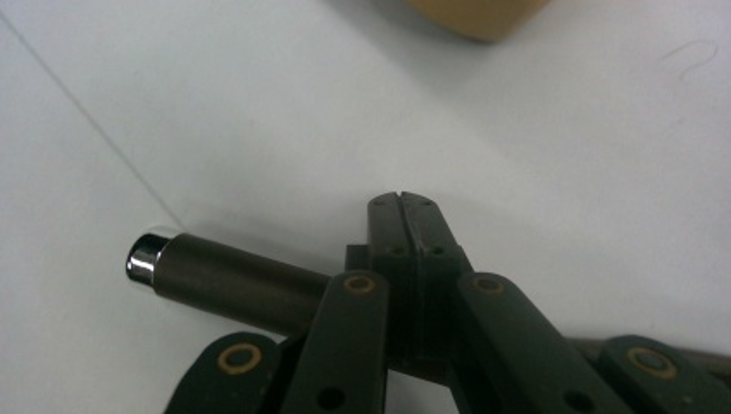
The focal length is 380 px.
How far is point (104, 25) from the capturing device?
0.423ft

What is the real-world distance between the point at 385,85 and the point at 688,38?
0.305 feet

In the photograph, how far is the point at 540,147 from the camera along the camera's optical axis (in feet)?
0.369

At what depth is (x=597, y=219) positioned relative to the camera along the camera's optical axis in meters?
0.109

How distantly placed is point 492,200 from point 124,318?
0.119m

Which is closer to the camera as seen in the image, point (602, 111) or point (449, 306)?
point (449, 306)

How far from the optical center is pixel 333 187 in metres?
0.116

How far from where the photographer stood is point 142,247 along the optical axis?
4.33 inches

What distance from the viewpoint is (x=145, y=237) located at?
11.3 centimetres

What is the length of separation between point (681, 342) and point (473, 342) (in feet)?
0.271

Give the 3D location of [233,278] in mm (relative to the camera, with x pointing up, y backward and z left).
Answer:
(-19, -101, 35)

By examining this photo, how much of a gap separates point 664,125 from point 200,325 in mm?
152

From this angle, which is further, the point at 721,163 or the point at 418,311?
the point at 721,163

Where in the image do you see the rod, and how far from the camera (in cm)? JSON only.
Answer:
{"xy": [233, 280], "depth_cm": 10.0}

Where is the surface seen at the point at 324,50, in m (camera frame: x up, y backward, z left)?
(0.051, -0.121, 0.013)

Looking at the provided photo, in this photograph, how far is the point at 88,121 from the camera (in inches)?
4.93

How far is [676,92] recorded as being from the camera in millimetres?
111
